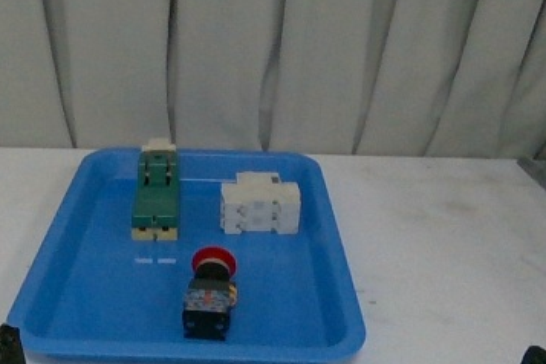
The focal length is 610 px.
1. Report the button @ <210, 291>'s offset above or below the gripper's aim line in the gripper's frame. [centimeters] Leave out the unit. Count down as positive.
22.6
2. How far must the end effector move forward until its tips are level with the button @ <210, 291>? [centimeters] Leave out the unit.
31.0
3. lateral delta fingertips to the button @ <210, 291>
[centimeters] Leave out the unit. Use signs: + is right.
-0.4
